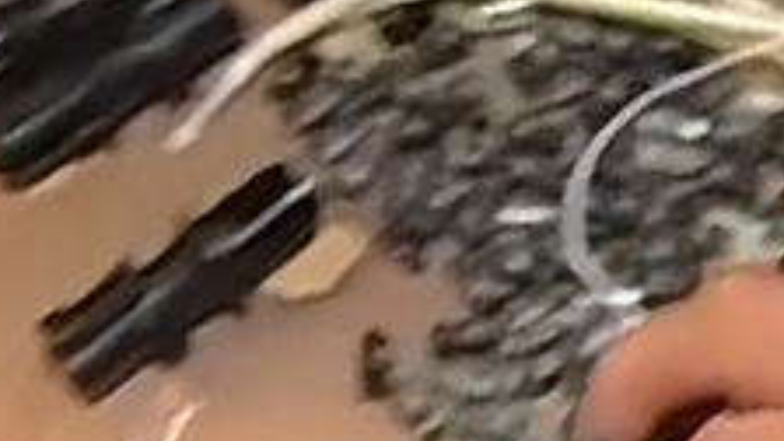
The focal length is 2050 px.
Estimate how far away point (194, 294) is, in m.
0.44
